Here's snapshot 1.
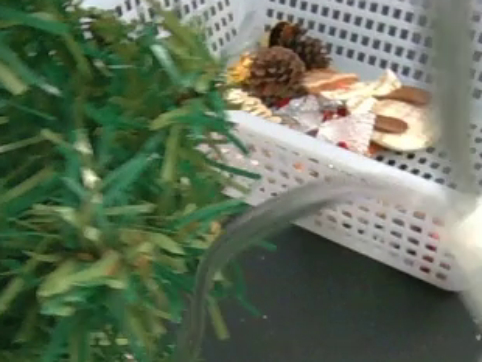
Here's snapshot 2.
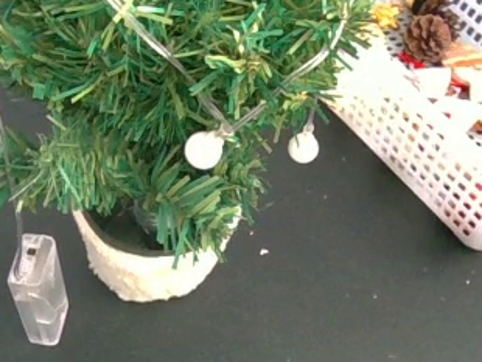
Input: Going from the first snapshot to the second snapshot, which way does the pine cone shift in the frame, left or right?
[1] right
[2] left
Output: 1
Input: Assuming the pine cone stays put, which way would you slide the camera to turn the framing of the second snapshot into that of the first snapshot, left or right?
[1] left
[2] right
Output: 2
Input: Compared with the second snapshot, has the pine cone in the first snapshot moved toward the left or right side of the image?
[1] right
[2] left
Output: 2
